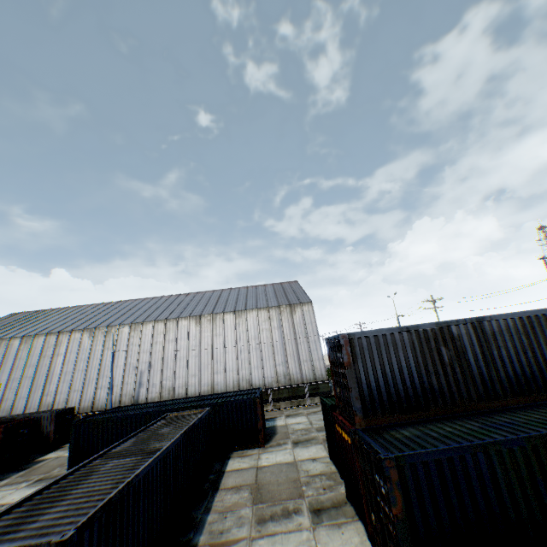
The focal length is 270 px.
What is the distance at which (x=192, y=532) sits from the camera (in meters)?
9.55

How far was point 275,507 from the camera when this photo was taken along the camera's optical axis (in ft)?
34.4

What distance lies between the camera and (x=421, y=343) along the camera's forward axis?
960 cm

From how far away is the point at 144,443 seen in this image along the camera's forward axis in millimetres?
10672

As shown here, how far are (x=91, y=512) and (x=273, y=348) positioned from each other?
27.6 meters

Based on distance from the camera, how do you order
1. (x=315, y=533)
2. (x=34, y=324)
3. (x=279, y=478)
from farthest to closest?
1. (x=34, y=324)
2. (x=279, y=478)
3. (x=315, y=533)

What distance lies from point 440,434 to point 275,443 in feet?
42.8

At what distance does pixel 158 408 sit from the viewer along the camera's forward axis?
19.6m

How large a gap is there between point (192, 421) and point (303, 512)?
5994mm

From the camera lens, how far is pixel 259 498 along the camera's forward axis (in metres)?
11.3

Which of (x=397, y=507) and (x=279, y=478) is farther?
(x=279, y=478)

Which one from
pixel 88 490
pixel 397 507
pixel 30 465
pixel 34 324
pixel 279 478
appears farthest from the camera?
pixel 34 324

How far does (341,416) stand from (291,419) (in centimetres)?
1519

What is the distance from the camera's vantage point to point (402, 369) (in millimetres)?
9344

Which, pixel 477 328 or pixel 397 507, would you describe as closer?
pixel 397 507

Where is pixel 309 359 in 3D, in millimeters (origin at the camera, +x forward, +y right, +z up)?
(32000, 4250, -10050)

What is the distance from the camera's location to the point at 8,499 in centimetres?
1439

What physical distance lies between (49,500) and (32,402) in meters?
32.8

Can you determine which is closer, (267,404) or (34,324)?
(267,404)

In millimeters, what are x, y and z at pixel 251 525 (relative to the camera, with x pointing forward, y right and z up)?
(9555, -761, -8793)

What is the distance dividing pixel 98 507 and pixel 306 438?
14.9 meters

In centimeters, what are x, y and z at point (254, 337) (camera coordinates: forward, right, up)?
(3338, -235, -777)

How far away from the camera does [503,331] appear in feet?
32.0
